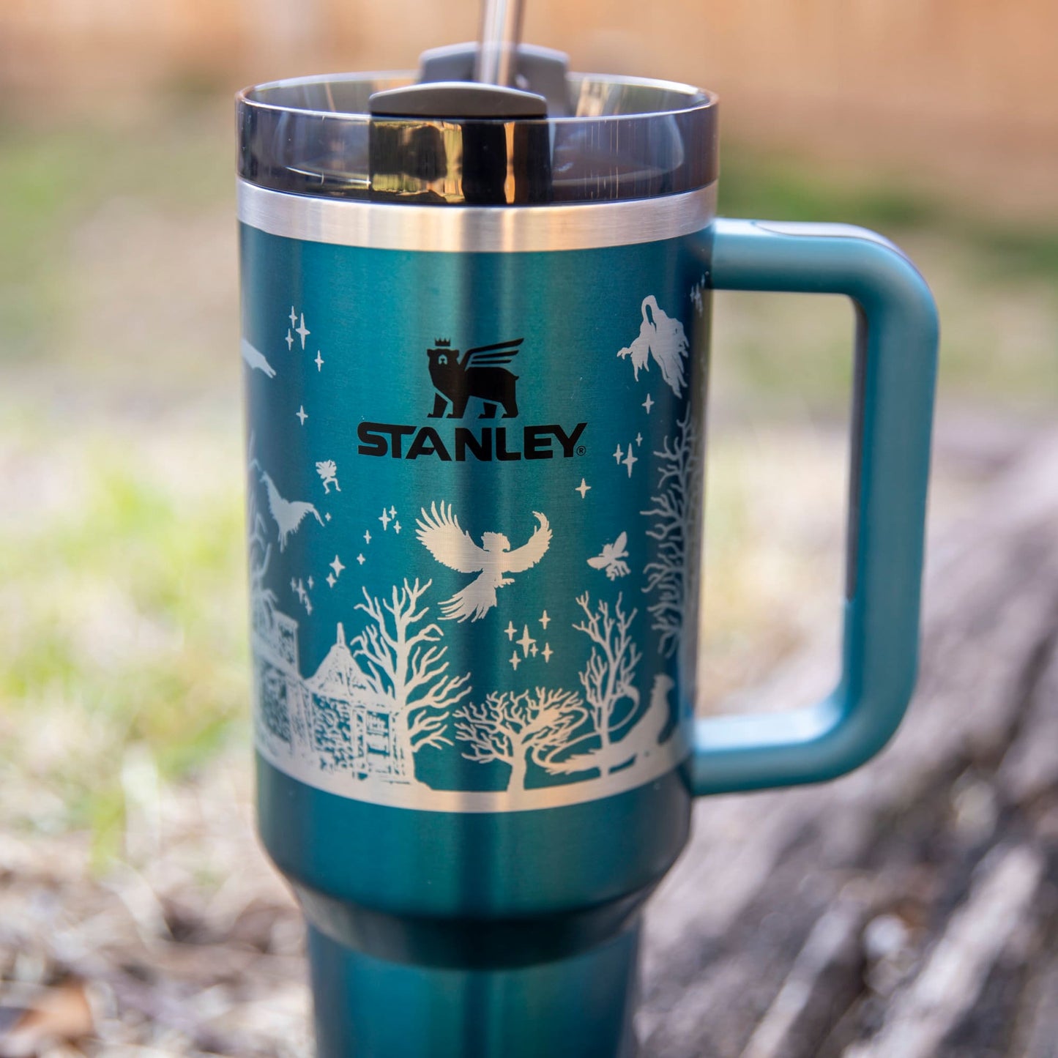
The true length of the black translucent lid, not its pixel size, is 95mm.
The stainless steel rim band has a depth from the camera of 430mm.
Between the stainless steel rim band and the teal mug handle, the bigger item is the teal mug handle.
